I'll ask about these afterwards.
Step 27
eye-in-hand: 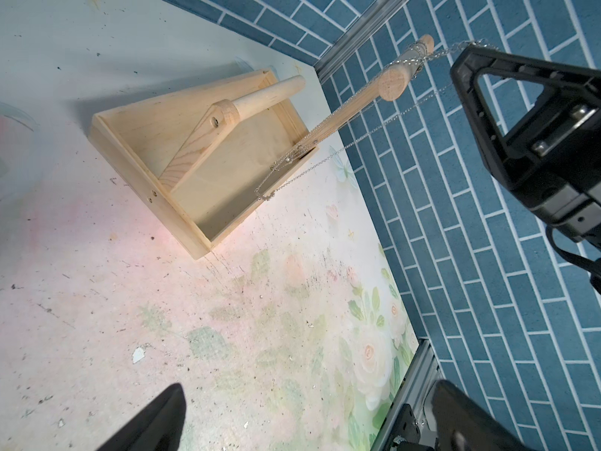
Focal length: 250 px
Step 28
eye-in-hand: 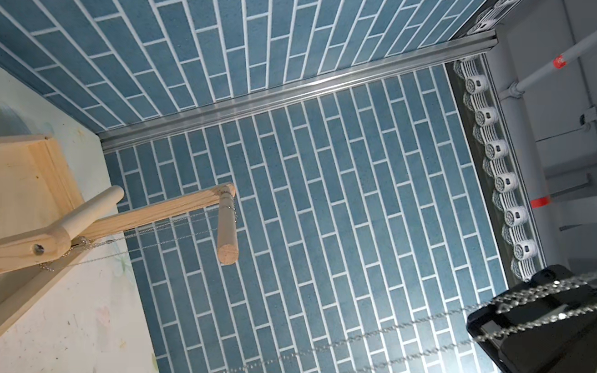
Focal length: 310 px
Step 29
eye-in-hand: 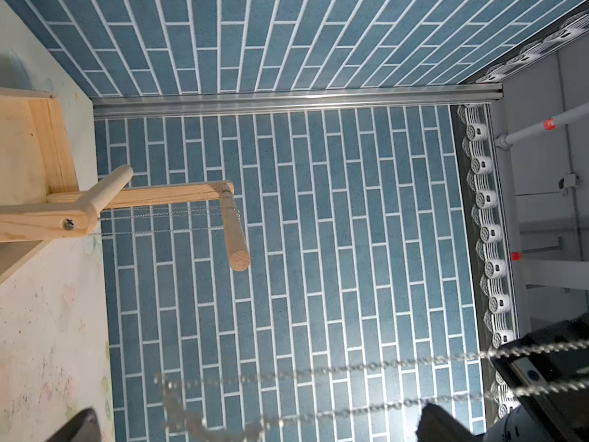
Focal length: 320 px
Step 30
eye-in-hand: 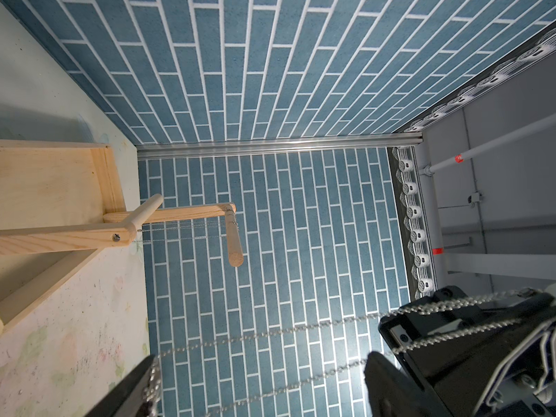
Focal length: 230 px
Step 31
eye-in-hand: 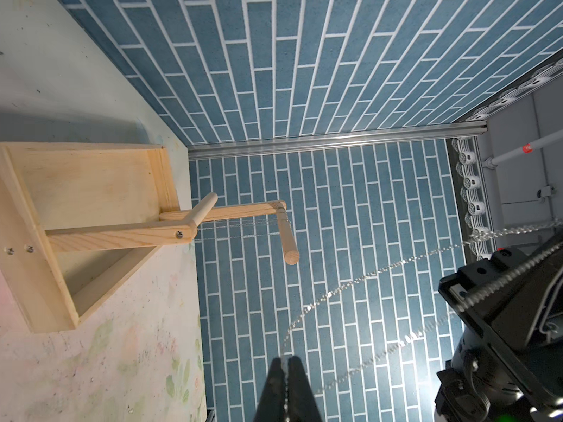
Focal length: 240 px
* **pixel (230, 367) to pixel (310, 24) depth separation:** 12 inches.
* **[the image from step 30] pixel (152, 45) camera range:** 15 inches.
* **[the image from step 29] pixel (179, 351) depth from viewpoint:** 26 inches.
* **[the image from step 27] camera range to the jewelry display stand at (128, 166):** 10 inches.
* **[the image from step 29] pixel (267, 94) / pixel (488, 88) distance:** 21 inches.
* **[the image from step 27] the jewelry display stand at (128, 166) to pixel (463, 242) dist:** 25 inches.
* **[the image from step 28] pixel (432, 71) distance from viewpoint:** 32 inches.
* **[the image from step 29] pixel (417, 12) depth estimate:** 21 inches.
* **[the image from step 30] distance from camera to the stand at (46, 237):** 7 inches.
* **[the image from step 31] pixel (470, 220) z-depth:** 29 inches.
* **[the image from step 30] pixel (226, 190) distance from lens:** 29 inches.
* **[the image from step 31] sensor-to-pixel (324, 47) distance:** 17 inches.
